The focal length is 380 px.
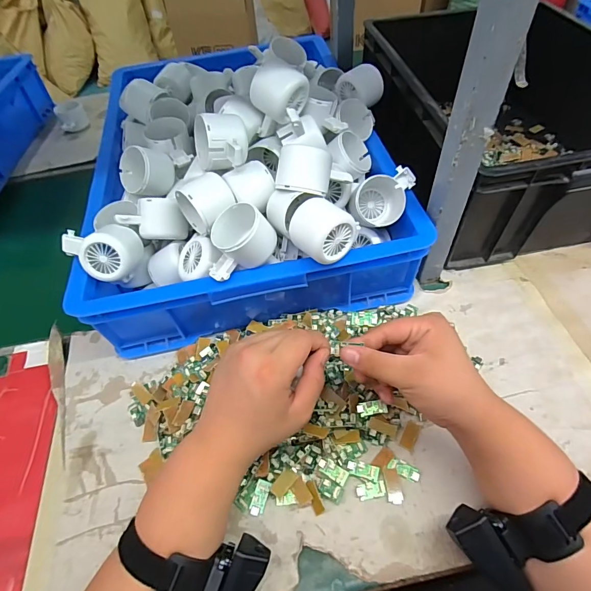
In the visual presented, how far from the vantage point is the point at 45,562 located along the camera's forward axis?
0.366 m

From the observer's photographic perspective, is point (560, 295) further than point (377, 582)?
Yes

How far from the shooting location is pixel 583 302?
0.494 metres

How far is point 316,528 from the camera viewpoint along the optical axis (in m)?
0.364

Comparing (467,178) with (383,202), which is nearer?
(467,178)

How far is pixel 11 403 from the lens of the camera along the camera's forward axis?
0.468m

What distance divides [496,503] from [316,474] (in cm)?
16.5

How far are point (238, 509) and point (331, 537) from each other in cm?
9.5

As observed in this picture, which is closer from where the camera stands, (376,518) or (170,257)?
(376,518)

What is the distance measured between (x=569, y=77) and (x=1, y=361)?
1.012 meters

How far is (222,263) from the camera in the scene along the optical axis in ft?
1.330

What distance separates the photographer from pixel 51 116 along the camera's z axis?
2.774ft

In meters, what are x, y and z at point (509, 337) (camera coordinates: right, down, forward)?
(0.270, 0.053, 0.476)

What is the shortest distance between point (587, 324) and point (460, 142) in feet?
1.003

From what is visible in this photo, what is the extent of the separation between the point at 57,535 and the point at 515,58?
23.63 inches

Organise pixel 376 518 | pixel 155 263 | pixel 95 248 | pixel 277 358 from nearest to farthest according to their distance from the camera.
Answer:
1. pixel 277 358
2. pixel 376 518
3. pixel 95 248
4. pixel 155 263

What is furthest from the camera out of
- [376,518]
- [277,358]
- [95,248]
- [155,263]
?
[155,263]

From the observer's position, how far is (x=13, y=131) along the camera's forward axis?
30.44 inches

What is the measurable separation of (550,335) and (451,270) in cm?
14.5

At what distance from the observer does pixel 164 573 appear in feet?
0.929

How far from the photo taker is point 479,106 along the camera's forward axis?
32.5 cm

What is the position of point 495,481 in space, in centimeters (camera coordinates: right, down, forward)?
(16.6, 15.4, 31.2)

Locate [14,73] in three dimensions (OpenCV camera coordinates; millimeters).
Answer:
(-584, -461, 782)
